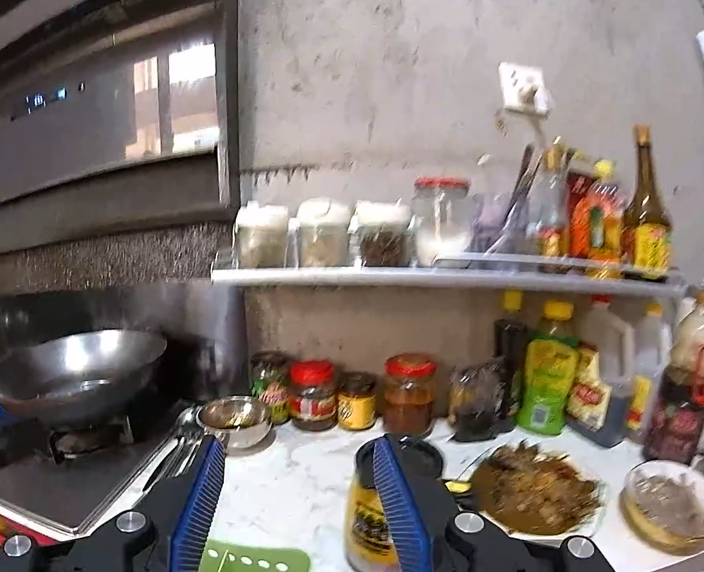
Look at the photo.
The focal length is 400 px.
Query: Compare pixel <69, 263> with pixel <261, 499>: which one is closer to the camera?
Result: pixel <261, 499>
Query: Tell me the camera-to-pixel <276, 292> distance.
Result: 69.6 cm
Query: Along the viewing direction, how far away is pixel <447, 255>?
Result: 55.0 cm
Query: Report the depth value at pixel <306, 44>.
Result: 62.4 cm
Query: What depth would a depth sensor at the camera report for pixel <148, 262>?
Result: 70.0 cm
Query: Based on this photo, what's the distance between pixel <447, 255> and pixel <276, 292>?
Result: 31.0 cm
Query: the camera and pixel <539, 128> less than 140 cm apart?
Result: yes
